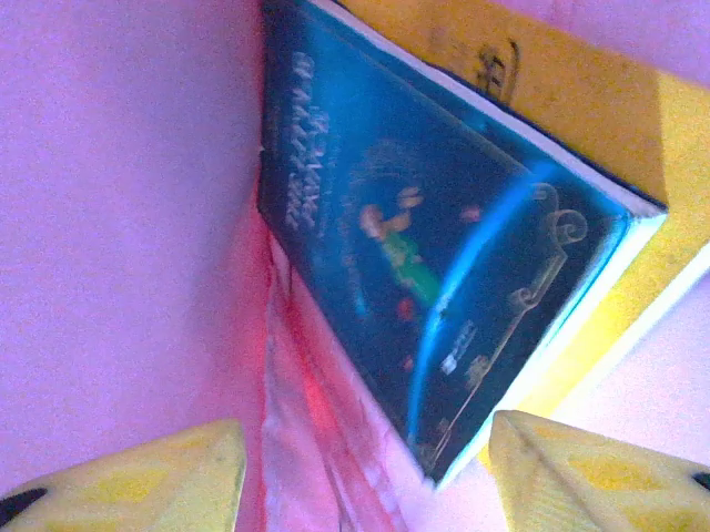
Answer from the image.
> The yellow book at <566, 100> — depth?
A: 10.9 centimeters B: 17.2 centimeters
A: 10.9 centimeters
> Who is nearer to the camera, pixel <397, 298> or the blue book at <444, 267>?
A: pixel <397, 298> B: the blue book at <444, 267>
B: the blue book at <444, 267>
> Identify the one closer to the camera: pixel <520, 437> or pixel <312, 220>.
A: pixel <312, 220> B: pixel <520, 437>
B: pixel <520, 437>
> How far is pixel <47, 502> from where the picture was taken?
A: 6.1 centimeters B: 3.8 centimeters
A: 6.1 centimeters
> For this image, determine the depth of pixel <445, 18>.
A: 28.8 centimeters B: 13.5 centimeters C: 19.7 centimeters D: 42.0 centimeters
B: 13.5 centimeters
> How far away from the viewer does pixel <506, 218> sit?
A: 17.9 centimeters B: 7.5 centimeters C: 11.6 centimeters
C: 11.6 centimeters
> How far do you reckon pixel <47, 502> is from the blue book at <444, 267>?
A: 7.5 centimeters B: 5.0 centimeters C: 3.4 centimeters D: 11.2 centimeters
D: 11.2 centimeters
